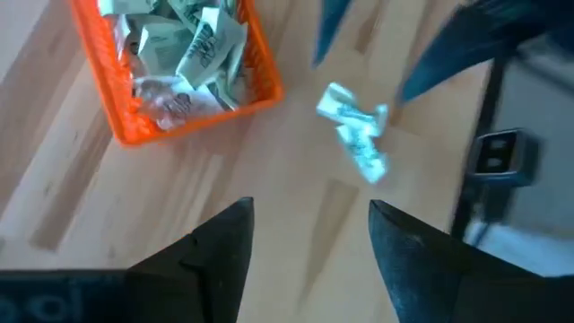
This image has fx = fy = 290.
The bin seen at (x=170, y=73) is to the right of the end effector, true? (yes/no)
No.
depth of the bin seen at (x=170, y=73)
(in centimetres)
19.6 centimeters.
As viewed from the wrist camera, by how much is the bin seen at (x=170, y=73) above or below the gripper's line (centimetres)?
4.6 centimeters up.
